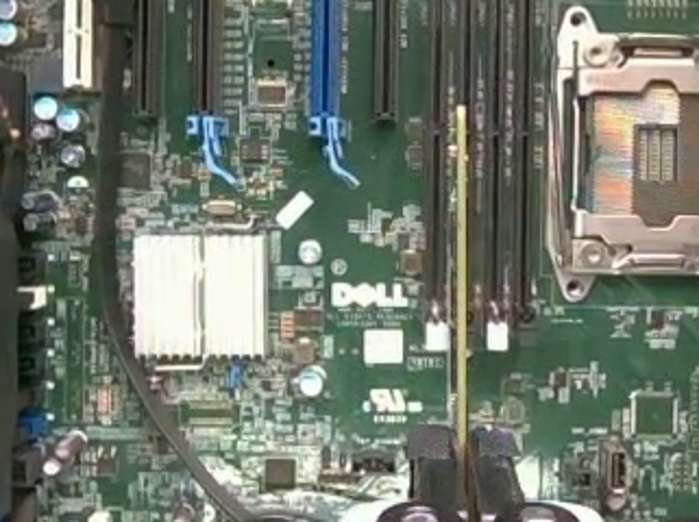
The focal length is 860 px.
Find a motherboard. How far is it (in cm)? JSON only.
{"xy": [373, 88], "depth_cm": 29.9}
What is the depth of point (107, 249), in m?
0.29
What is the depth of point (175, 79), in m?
0.30
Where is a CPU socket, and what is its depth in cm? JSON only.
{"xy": [654, 192], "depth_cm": 30.1}
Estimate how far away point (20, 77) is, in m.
0.29
